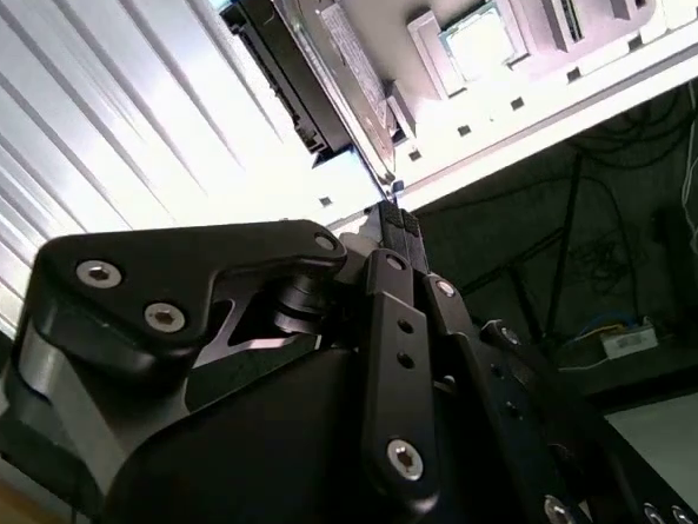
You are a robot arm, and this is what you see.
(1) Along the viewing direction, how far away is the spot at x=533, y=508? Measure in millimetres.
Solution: approximately 65 mm
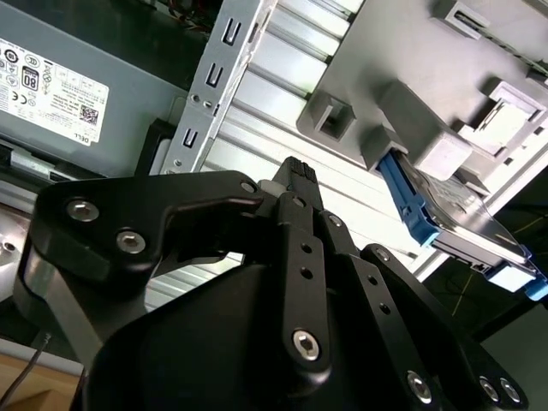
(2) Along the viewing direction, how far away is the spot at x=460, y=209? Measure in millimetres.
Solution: approximately 270 mm
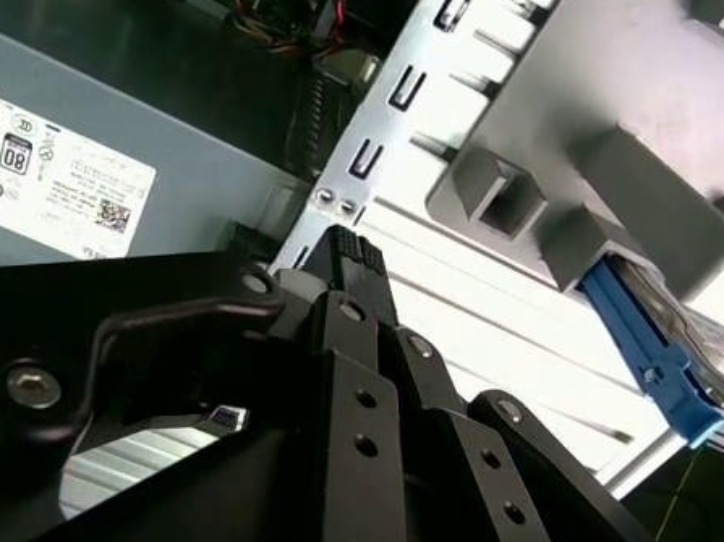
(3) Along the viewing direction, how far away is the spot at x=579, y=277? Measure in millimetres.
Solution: approximately 354 mm
